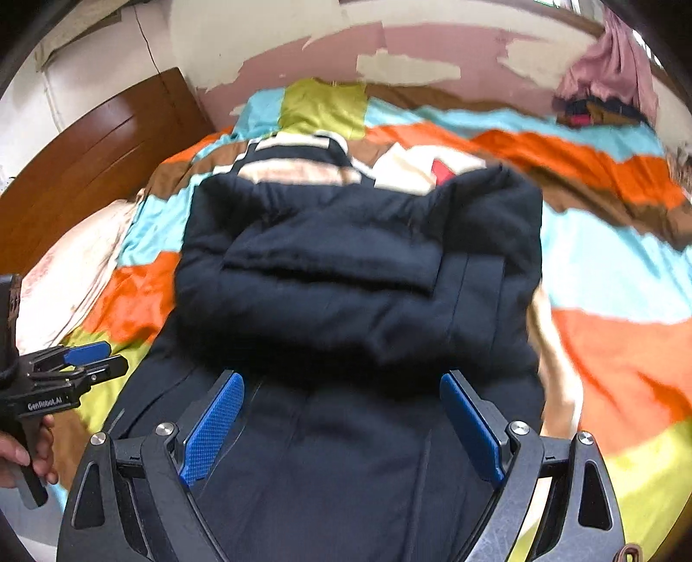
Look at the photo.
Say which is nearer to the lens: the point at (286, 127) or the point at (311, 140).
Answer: Checking the point at (286, 127) against the point at (311, 140), the one with less depth is the point at (311, 140).
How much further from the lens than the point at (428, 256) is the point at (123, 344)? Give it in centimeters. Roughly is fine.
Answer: Seen from the camera, the point at (123, 344) lies further off than the point at (428, 256) by about 14cm.
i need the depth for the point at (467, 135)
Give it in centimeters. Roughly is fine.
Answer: The point at (467, 135) has a depth from the camera of 50cm.
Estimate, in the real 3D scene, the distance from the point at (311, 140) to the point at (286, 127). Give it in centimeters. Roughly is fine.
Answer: Between the point at (311, 140) and the point at (286, 127), the distance is 30cm.
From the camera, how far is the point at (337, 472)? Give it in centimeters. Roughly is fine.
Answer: The point at (337, 472) is at a depth of 19cm.
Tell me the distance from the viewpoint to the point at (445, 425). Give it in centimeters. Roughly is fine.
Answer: Seen from the camera, the point at (445, 425) lies at a depth of 21cm.
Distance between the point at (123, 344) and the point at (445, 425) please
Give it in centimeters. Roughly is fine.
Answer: A straight line from the point at (123, 344) to the point at (445, 425) would be 55cm long.
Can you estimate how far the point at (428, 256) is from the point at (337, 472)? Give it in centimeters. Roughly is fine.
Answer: Taking depth into account, the point at (337, 472) and the point at (428, 256) are 21cm apart.
